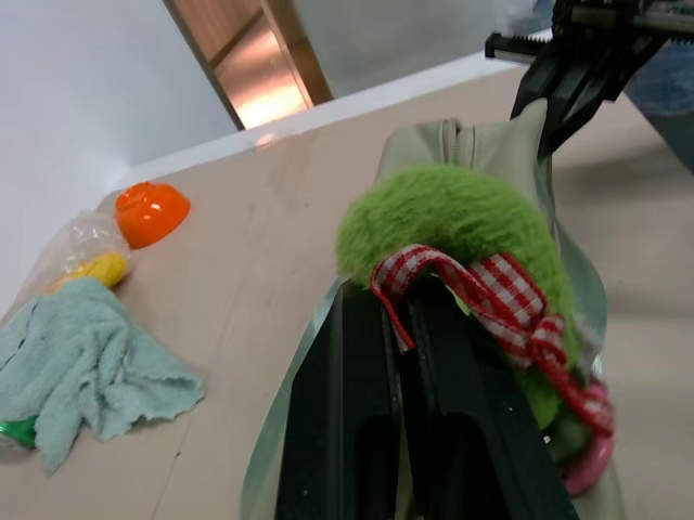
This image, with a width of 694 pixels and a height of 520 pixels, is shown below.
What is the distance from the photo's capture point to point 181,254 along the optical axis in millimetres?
517

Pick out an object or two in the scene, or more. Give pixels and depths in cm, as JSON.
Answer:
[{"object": "red checked ribbon", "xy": [483, 294], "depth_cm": 7.4}]

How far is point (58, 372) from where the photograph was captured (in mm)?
355

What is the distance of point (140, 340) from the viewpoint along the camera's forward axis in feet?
1.308

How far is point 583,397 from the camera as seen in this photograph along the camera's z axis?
74mm

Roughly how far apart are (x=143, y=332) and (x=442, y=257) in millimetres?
409

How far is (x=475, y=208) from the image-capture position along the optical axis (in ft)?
0.271

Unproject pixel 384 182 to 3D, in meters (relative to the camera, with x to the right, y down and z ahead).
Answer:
(0.008, -0.017, 0.094)

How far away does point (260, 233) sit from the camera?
18.98 inches

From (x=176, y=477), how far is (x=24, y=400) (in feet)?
0.513

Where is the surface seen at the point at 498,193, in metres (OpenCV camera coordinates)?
(0.030, -0.013, 0.085)

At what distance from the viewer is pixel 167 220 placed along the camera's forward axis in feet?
1.859

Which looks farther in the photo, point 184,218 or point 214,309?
point 184,218

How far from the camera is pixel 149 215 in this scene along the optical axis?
558mm

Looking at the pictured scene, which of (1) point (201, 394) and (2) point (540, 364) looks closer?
(2) point (540, 364)

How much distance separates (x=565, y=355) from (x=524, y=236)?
0.89 inches

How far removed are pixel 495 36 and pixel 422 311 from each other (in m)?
0.231

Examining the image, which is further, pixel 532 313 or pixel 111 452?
pixel 111 452
